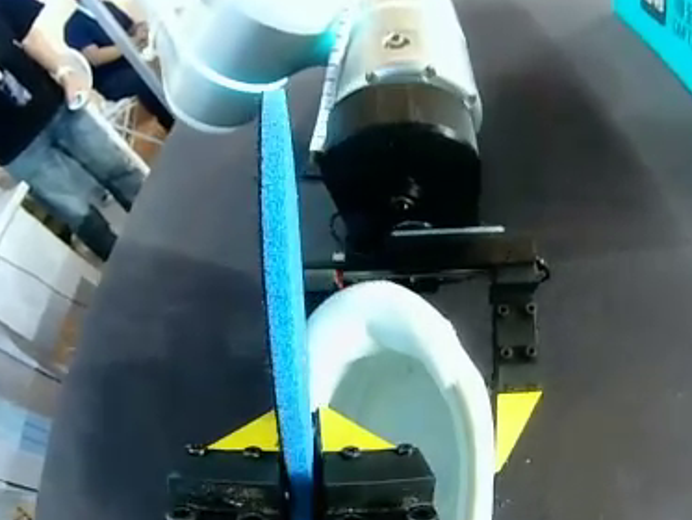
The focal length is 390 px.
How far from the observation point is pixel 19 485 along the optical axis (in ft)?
1.40

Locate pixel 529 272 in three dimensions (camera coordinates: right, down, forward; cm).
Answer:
(8.7, 0.5, 17.1)

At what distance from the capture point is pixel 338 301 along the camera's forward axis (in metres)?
0.12

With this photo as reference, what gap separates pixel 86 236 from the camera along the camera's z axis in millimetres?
1165

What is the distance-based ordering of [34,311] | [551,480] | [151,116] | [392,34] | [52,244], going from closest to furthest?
1. [551,480]
2. [392,34]
3. [34,311]
4. [52,244]
5. [151,116]

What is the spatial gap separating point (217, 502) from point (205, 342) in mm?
222

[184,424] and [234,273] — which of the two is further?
[234,273]

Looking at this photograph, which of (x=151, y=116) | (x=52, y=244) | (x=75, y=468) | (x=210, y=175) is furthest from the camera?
(x=151, y=116)

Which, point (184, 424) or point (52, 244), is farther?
point (52, 244)

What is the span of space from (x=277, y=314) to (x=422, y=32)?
0.21m

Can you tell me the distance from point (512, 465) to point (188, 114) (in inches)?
13.67

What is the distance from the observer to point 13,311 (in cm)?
75.3

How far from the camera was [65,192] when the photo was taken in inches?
40.87

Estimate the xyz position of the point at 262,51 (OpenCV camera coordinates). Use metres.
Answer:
(-0.055, -0.146, 0.240)

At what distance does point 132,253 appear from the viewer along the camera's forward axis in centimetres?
37.0

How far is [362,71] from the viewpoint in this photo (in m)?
0.22

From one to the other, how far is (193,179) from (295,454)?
38.2 cm

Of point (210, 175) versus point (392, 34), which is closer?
point (392, 34)

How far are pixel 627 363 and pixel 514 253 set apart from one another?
0.336 ft

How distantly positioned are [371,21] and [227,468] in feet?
0.86

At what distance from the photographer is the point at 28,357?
531mm

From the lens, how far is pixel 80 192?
108.9 cm

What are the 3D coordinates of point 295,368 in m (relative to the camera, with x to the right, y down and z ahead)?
(-0.011, 0.025, 0.086)
